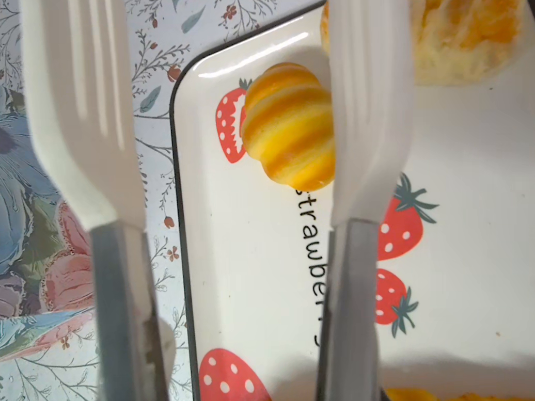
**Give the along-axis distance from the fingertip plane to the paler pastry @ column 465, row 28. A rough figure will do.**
Approximately 14 centimetres.

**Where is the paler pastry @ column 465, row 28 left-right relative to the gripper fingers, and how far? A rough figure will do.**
Right 12 centimetres.

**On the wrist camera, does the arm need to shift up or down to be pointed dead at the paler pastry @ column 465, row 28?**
Up.

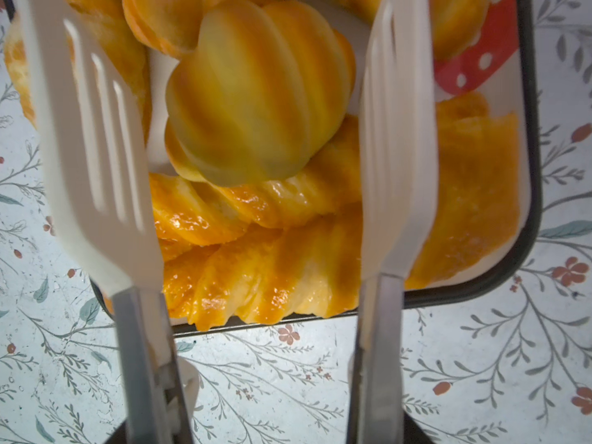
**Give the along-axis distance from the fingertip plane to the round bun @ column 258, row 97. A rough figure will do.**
Approximately 4 centimetres.

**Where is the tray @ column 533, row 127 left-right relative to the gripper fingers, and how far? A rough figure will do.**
Right 13 centimetres.

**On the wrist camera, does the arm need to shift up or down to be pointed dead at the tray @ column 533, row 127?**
Up.

